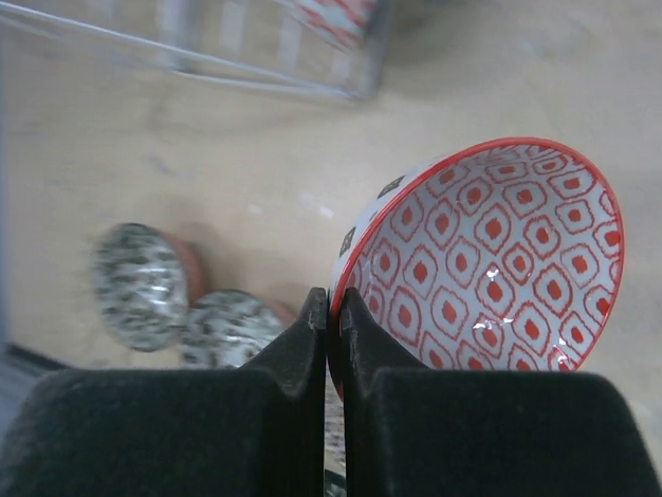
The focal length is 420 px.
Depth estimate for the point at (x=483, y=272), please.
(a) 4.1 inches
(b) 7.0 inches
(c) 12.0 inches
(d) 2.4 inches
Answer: b
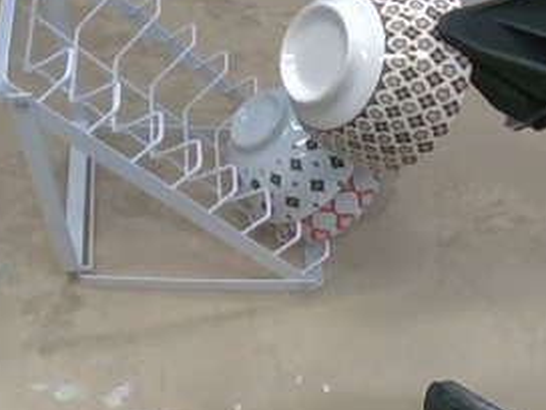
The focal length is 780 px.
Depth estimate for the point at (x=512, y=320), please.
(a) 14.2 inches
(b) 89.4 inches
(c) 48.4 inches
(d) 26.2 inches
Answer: d
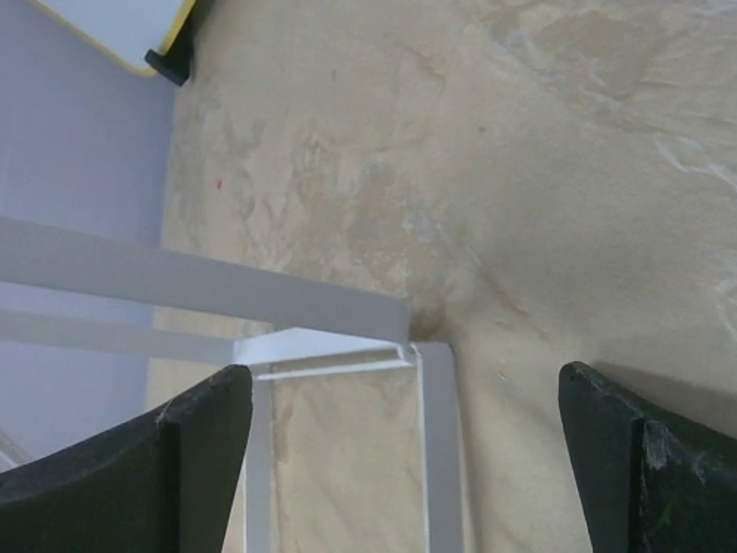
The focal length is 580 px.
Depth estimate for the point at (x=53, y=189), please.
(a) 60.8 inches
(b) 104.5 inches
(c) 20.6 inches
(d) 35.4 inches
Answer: c
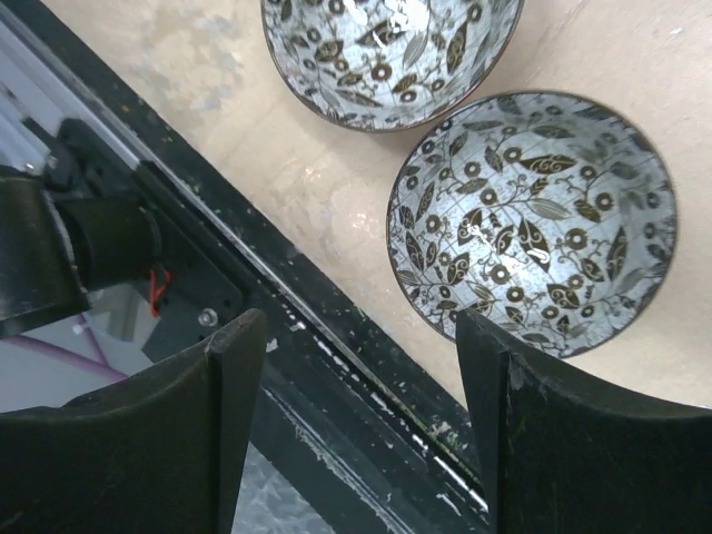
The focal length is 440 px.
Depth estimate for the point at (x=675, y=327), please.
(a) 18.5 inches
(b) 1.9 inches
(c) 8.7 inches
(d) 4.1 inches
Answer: c
